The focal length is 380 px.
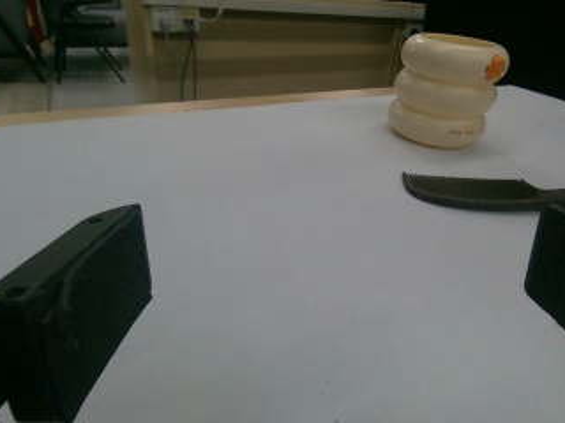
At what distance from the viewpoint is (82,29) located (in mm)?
3031

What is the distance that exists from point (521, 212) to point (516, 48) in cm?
131.5

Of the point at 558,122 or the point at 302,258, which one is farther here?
the point at 558,122

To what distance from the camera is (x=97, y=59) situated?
351.3 centimetres

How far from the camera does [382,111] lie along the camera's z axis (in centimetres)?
48.3

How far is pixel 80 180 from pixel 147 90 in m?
1.470

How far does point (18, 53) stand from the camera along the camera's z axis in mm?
2767

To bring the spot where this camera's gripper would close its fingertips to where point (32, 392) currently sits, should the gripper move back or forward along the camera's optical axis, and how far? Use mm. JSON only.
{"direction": "back", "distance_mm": 51}

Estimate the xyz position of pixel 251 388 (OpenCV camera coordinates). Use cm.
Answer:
(-1.2, 7.1, 15.3)

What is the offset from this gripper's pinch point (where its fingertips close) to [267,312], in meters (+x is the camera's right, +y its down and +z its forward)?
(-0.021, 0.047, 0.076)

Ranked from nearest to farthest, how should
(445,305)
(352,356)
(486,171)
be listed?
1. (352,356)
2. (445,305)
3. (486,171)

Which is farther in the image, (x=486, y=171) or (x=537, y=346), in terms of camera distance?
(x=486, y=171)

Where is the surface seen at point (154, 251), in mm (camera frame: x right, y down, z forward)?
(-73, 23, 221)

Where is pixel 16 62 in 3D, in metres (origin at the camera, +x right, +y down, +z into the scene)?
(-2.227, -1.252, 3.275)

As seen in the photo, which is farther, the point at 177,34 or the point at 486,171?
the point at 177,34

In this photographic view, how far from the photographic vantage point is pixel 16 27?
9.003 ft

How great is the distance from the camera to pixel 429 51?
0.353m

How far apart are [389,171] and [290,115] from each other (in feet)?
0.523

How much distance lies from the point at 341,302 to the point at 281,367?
50 mm

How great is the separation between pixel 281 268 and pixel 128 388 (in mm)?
96

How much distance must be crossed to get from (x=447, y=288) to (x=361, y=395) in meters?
0.090

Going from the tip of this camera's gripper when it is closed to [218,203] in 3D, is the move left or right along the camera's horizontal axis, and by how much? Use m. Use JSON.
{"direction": "left", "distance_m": 0.059}

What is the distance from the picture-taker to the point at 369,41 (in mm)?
1797

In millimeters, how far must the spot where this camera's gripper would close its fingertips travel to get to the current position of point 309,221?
149

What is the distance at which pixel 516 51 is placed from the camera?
4.255 feet

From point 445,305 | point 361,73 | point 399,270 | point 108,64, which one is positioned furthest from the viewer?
point 108,64

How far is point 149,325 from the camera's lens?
6.93 inches
